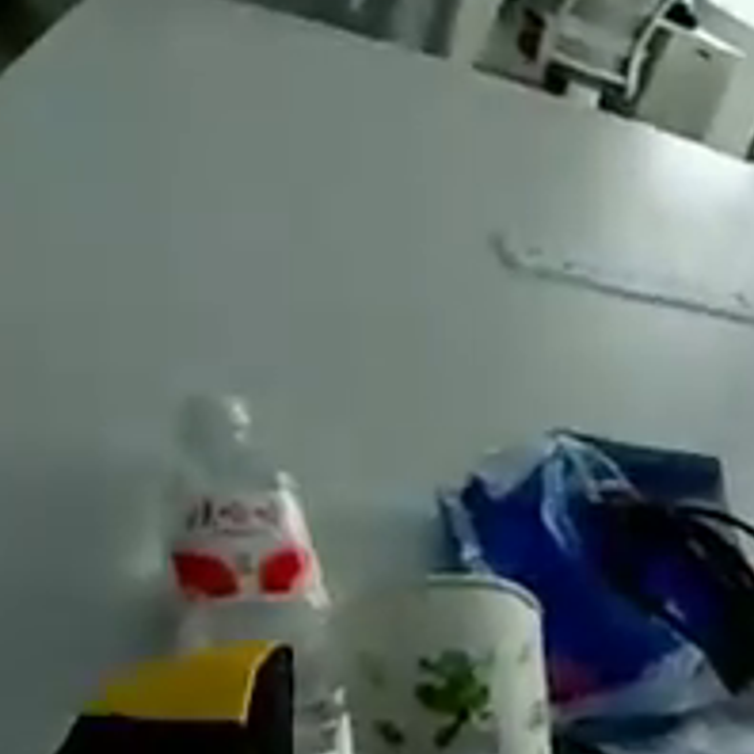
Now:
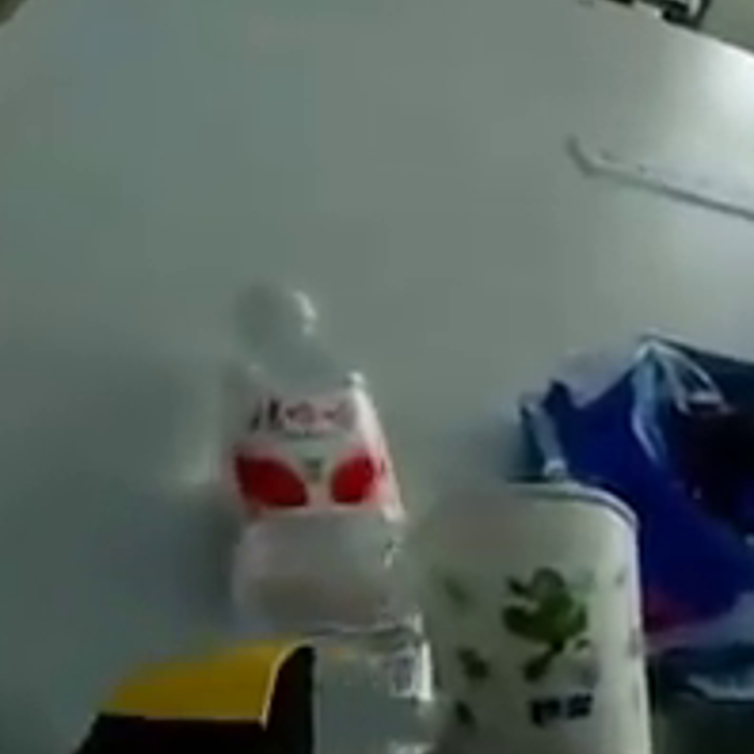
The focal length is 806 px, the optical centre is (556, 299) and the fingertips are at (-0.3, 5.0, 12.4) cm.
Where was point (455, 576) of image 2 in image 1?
[372, 657]
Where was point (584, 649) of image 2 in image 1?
[487, 720]
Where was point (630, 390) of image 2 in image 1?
[540, 483]
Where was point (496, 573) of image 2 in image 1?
[409, 653]
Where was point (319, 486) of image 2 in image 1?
[250, 577]
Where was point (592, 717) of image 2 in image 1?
out of view
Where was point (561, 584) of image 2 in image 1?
[466, 663]
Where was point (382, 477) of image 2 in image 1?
[307, 569]
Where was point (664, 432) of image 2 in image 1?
[574, 520]
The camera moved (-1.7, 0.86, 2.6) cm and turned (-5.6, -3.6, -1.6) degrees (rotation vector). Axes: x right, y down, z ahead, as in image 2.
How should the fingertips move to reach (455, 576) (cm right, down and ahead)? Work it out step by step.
Same point in image 1: (372, 657)
Lens distortion: too large to triangulate
Depth by eye ≈ 21.4 cm
Right of the camera ≈ -2.8 cm
Down from the camera ≈ 7.7 cm
Offset = (right, down, depth) − fingertips = (-2.8, 7.7, 21.4) − (-0.3, 5.0, 12.4) = (-2.5, 2.7, 9.0) cm
Between the fingers? no
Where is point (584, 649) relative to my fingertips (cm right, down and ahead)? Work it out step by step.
Same point in image 1: (487, 720)
Lens distortion: too large to triangulate
Depth by eye ≈ 20.3 cm
Right of the camera ≈ 0.7 cm
Down from the camera ≈ 9.4 cm
Offset = (right, down, depth) − fingertips = (0.7, 9.4, 20.3) − (-0.3, 5.0, 12.4) = (1.0, 4.4, 7.9) cm
Between the fingers? no
